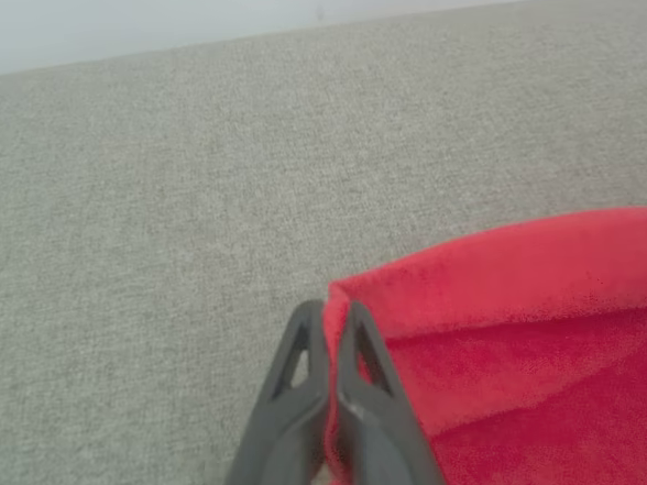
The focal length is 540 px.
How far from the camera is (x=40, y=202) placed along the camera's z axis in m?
0.209

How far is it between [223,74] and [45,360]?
6.71 inches

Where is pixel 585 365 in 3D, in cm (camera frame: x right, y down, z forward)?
(7.6, 3.5, 15.0)

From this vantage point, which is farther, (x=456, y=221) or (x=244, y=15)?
(x=244, y=15)

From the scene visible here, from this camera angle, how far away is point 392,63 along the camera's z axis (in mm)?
272

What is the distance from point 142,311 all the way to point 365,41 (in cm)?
19.6

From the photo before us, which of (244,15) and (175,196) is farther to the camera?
(244,15)

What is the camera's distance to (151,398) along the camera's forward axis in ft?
0.482

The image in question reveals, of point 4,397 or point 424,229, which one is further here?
point 424,229

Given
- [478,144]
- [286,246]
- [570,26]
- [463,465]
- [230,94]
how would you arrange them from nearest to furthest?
[463,465]
[286,246]
[478,144]
[230,94]
[570,26]

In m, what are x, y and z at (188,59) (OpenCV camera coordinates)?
(-0.070, -0.095, 0.287)

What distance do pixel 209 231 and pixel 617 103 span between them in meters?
0.182

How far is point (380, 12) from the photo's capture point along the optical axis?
19.77 inches

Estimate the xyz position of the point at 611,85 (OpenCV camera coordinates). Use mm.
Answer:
(130, -71, 248)

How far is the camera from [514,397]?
14.2cm

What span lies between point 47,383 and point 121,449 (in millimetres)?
34

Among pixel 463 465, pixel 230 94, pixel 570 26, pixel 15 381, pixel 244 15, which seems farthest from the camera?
pixel 244 15

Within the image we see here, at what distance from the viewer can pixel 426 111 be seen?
23.8 cm

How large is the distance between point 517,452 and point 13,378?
14.6cm

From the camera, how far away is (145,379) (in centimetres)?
15.1

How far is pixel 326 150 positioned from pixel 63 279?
112 mm

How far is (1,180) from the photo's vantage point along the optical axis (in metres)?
0.221

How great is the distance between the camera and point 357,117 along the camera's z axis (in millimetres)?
237
